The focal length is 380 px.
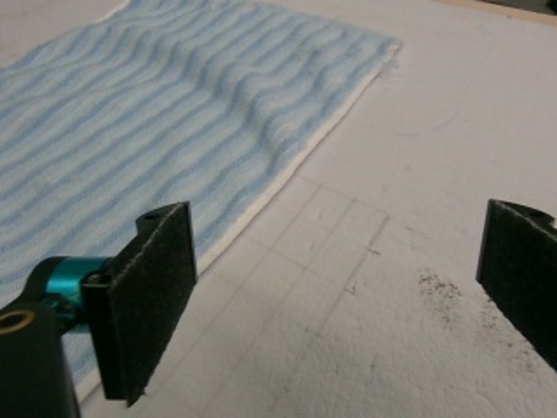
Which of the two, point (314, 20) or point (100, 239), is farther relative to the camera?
point (314, 20)

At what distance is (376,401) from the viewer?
5.17 inches

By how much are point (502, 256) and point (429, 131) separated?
0.151 metres

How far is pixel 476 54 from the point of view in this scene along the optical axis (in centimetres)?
28.1

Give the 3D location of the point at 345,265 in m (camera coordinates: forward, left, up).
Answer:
(0.169, -0.030, -0.025)

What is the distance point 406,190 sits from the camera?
0.195 metres

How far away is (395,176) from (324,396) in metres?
0.118

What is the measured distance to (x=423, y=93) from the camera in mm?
252

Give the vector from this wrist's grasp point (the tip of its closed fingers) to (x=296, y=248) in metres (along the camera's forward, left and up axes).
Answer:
(0.065, 0.006, -0.012)

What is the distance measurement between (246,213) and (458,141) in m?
0.132

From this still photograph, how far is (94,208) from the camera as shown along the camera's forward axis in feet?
0.659

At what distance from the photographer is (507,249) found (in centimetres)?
8.9

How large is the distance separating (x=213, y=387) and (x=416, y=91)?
220 millimetres

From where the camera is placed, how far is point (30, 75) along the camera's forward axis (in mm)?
298

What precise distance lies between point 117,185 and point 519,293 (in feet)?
0.637

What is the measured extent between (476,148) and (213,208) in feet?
0.500

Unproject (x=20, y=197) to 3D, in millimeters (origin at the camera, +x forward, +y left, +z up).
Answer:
(210, 139, 6)

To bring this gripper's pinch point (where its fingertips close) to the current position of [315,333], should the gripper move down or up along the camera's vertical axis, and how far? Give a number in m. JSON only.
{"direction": "down", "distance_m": 0.043}

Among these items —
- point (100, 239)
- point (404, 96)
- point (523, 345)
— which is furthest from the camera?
point (404, 96)

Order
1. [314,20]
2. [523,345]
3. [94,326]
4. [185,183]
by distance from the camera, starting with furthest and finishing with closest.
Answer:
[314,20] > [185,183] > [523,345] > [94,326]

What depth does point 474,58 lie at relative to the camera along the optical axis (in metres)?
0.278

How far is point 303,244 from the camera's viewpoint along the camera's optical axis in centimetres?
17.7

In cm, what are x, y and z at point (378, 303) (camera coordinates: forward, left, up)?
(15.5, -4.2, -3.9)

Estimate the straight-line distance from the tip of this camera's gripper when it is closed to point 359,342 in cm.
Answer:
5.9

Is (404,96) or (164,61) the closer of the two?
(404,96)

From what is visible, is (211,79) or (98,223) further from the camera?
(211,79)

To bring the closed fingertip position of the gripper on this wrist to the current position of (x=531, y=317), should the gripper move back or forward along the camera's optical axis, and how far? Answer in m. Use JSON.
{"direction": "back", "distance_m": 0.030}
